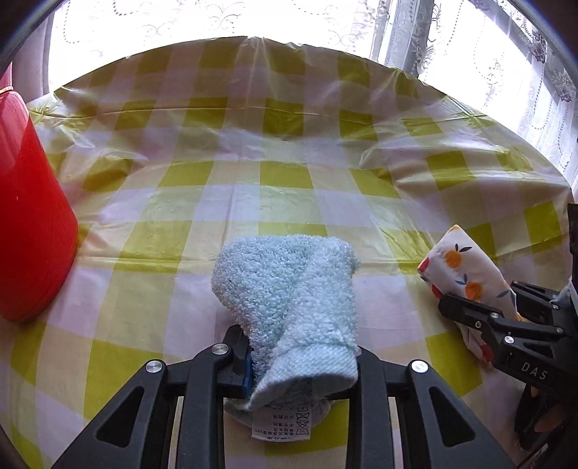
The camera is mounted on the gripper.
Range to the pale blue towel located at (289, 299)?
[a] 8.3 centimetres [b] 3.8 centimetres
a
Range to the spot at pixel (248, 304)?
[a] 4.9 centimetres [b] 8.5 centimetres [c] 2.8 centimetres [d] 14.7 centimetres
b
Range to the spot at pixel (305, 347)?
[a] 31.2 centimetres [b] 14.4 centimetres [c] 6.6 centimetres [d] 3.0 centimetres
c
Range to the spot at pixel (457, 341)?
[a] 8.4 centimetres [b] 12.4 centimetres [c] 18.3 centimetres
b
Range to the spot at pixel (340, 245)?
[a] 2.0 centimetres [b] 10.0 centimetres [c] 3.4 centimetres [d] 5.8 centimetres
b
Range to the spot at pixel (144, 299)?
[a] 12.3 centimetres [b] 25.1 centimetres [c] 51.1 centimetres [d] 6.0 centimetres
a
